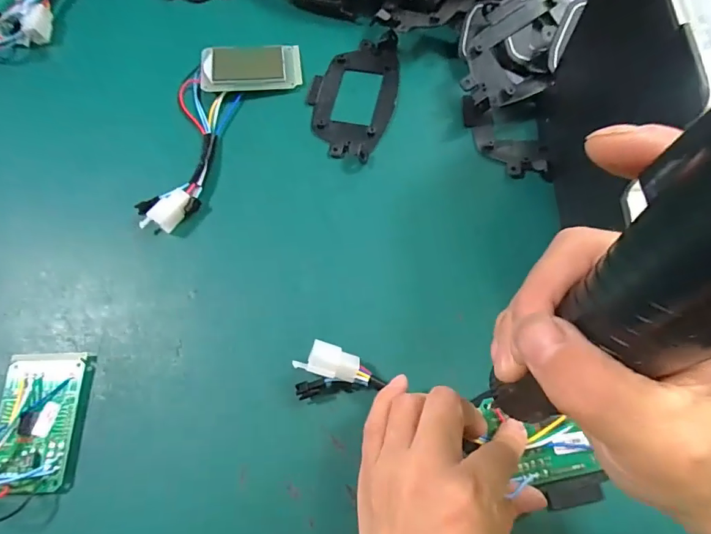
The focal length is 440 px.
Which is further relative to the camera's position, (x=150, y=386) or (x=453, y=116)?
(x=453, y=116)

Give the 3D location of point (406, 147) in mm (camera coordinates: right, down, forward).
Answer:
(39, -91, 339)

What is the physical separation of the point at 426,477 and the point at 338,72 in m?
0.31

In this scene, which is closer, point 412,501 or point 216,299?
point 412,501

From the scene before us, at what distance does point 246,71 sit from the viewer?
1.191 ft

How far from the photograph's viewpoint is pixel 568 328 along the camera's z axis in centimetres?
12.7

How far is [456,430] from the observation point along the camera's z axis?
0.21 meters

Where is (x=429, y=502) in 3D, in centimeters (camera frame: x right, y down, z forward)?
(3.2, 10.2, 19.1)

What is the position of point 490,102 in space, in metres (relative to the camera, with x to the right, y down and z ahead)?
(0.100, -0.122, 0.327)

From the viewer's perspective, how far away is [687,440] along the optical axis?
0.378 feet

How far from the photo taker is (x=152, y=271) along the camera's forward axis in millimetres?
311

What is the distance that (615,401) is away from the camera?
11.4 centimetres

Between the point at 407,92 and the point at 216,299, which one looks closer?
the point at 216,299

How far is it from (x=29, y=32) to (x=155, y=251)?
0.799 ft

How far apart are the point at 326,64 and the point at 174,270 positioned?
210 mm

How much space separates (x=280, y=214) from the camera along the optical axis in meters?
0.33

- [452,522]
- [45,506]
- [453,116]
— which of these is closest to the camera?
[452,522]

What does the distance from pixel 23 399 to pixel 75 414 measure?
1.27 inches

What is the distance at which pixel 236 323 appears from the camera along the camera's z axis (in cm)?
29.9

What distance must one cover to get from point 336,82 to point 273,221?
0.13 meters

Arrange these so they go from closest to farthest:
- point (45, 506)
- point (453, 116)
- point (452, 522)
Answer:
point (452, 522)
point (45, 506)
point (453, 116)

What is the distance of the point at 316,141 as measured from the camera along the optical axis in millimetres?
344
